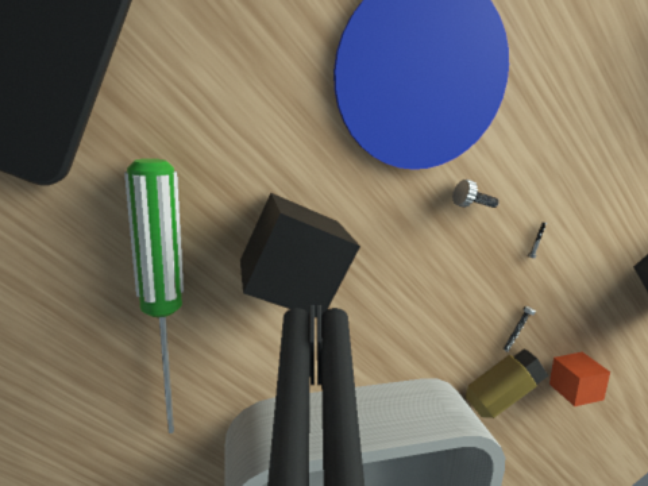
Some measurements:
need distance the bolt at 469,195 to the block at 579,378
In mm, please. A rough figure will do. Write numbers in words.
One hundred fifty-one millimetres.
Can you tell how far the plug at 505,384 is from the camera, in mm? A rough figure will do. Write numbers in words.
Two hundred fifty-eight millimetres.
How much further away from here is point 394,308 than the cube at 296,257, in mm? A rough figure will do. Write numbers in words.
Sixty-seven millimetres.
the depth at the bolt at 469,195, in mm? A rough figure will do. Write numbers in words.
Two hundred thirteen millimetres.
Distance of the coaster at 420,77 from the lens, in mm? A rough figure will do. Write numbers in words.
One hundred ninety-seven millimetres.
Give me the range from the camera to the screwdriver at 155,249. In mm, please. A rough figure will do. Write numbers in words.
One hundred eighty millimetres.
From the camera's point of view, is point 84,147 or the block at 579,378 farther away?
The block at 579,378.
Estimate depth: point 230,8. In mm, please. A rough figure will do. Write numbers in words.
One hundred seventy-three millimetres.
